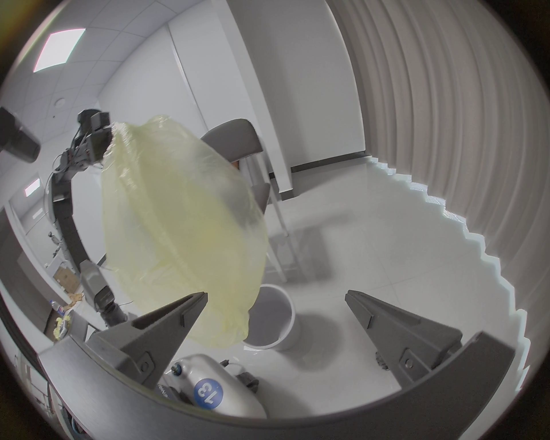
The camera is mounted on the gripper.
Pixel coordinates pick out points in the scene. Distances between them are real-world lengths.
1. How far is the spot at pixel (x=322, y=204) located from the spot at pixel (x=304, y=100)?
Approximately 1.349 m
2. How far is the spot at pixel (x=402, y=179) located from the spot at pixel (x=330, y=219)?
Approximately 0.942 m
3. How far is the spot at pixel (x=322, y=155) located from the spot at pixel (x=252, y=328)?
Approximately 2.034 m
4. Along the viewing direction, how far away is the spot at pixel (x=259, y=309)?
Approximately 0.573 m
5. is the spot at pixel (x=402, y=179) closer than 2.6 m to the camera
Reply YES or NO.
YES
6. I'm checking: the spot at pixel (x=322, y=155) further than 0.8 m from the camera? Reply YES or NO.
YES
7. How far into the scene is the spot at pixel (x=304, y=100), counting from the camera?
Approximately 1.489 m
